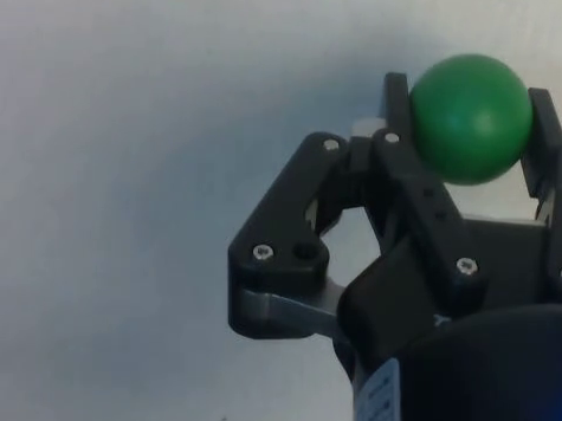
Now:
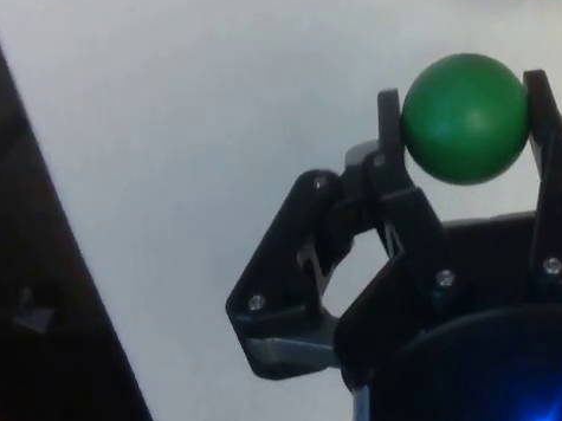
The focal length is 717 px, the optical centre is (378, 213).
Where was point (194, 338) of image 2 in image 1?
[15, 78]
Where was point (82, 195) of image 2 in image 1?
out of view
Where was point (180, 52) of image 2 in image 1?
out of view
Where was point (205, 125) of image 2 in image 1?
out of view
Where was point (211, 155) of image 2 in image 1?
out of view
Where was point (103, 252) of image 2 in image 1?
out of view
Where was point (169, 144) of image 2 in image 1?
out of view
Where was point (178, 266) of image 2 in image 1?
out of view
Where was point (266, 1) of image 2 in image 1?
out of view
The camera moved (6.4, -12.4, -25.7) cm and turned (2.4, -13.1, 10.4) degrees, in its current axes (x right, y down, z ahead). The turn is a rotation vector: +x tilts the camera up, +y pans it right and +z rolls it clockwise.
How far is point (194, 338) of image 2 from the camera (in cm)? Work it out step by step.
Same point in image 1: (15, 78)
Lens distortion: small
Corrected for the turn = (15, 78) rotated by (-2.4, 13.1, -10.4) degrees = (189, 166)
Parallax in y = 166 − 338 = -172 px
Pixels from centre = 166 − 213 = -47 px
Depth = (focal length × move down − pixels from centre × move ahead) / parallax = (717 × (-12.4) − (-47) × (-25.7)) / (-172) = (-8890.8 − 1207.9) / (-172) = -10098.7 / (-172) = 58.7 cm
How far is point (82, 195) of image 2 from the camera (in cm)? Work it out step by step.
Same point in image 1: out of view, so can't triangulate
Depth by eye ≈ 52.5 cm
